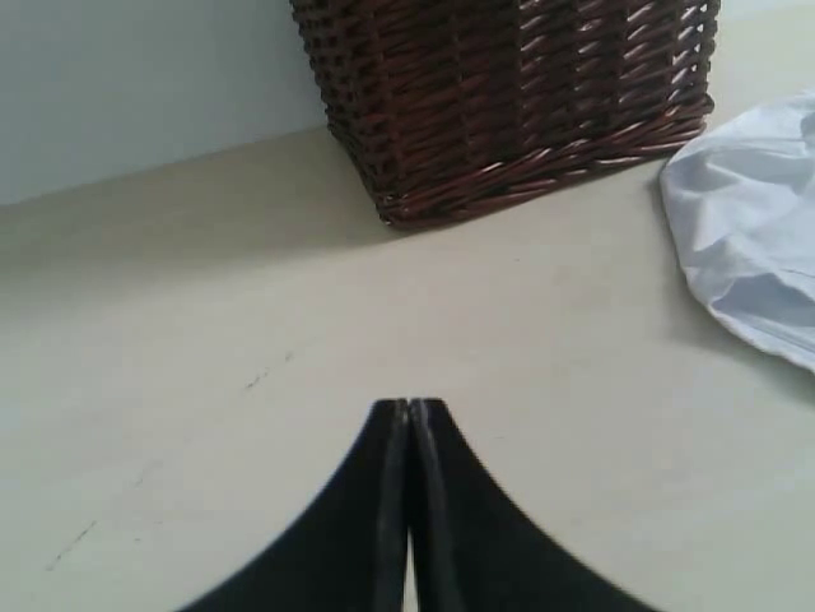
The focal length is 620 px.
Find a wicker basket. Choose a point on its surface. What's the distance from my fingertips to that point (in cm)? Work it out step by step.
Where the fingertips would meet: pixel (413, 444), depth ≈ 12.0 cm
Wicker basket: pixel (471, 107), depth ≈ 42.1 cm
Ahead = object depth − fingertip depth = 42.1 − 12.0 = 30.1 cm
Right of the fingertips ≈ 4.3 cm
Down from the fingertips ≈ -14.6 cm
Distance = √(ahead² + right² + down²) = √(30.1² + 4.3² + (-14.6)²) = 33.7 cm
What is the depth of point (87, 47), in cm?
55.6
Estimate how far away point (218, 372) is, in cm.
38.3
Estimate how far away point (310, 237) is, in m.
0.489
